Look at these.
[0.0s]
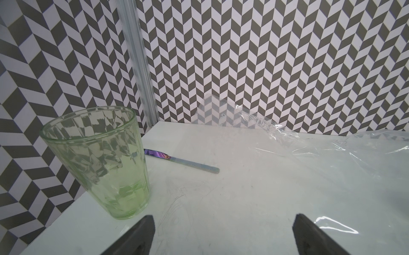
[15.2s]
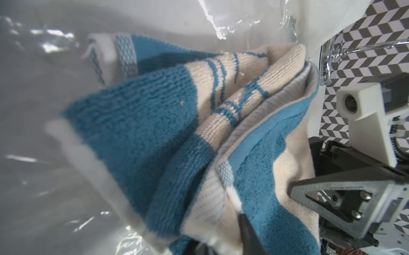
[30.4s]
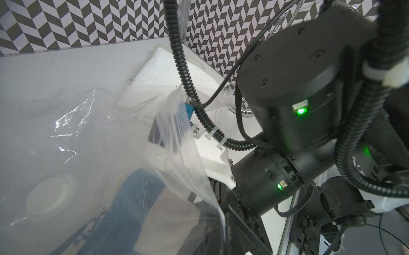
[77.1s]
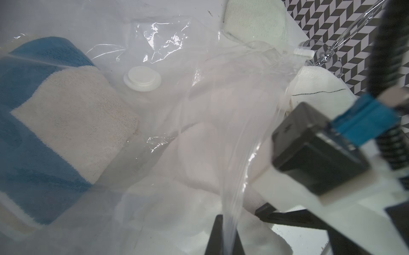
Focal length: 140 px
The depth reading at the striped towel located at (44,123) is 13.5 centimeters.
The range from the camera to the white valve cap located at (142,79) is 22.0 centimeters.
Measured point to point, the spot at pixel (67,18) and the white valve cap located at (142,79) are 16.4 centimeters apart.
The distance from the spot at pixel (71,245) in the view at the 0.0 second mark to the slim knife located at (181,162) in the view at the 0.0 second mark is 18.6 centimeters.
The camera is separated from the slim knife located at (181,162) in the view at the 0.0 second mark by 30.7 centimeters.
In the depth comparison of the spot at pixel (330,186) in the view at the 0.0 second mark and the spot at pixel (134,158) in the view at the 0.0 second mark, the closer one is the spot at pixel (134,158) in the view at the 0.0 second mark.
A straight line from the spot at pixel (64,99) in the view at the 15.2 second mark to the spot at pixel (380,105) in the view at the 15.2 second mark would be 23.6 centimeters long.
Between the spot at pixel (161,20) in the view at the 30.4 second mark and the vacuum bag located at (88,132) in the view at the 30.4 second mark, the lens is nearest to the vacuum bag located at (88,132) in the view at the 30.4 second mark.
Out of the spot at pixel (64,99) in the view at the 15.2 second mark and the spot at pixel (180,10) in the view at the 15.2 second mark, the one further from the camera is the spot at pixel (180,10) in the view at the 15.2 second mark.
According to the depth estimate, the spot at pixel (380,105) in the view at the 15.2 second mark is 13.5 centimeters from the camera.
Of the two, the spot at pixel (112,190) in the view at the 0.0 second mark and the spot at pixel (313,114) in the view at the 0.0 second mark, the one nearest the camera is the spot at pixel (112,190) in the view at the 0.0 second mark.
